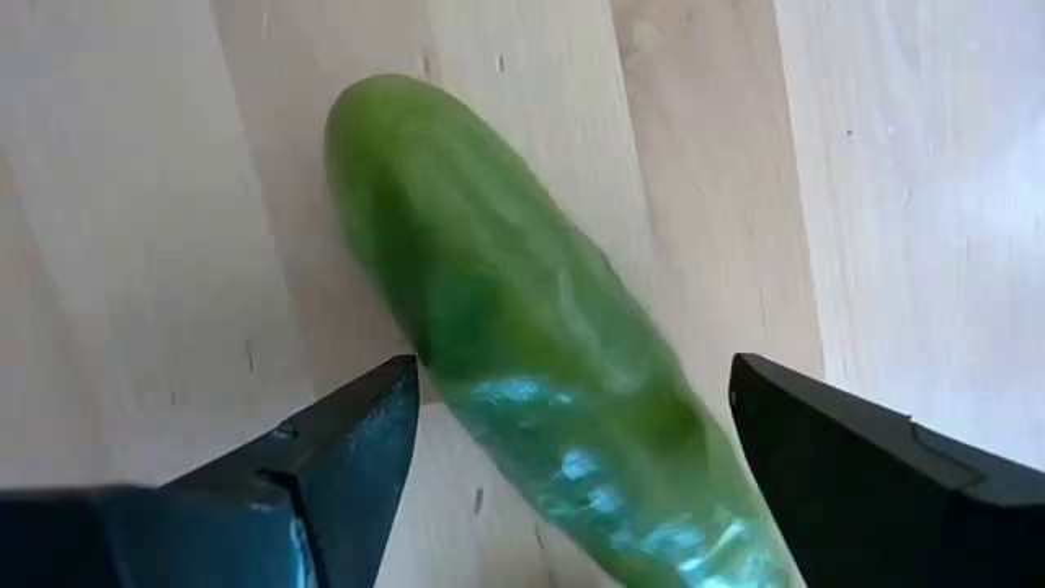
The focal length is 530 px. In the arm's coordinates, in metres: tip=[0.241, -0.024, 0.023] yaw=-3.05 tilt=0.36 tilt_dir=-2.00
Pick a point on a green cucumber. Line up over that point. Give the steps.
Green cucumber: pixel (546, 353)
Spot straight below the gripper: (571, 383)
Error right in the picture ~ -0.005 m
Error up in the picture ~ 0.007 m
Picture right, in the arm's axes = (cos(yaw), sin(yaw)) = (cos(-3.05), sin(-3.05)) = (-0.996, -0.091)
Picture up, in the arm's axes = (-sin(yaw), cos(yaw)) = (0.091, -0.996)
Move = error right * picture right + error up * picture up = -0.005 * (-0.996, -0.091) + 0.007 * (0.091, -0.996) = (0.006, -0.007) m
Goal = tip + move = (0.241, -0.024) + (0.006, -0.007) = (0.247, -0.031) m
Length of the move = sqrt(0.006**2 + (-0.007)**2) = 0.009 m
Lined up before the move (within 0.02 m)? 0.009 < 0.02, so yes
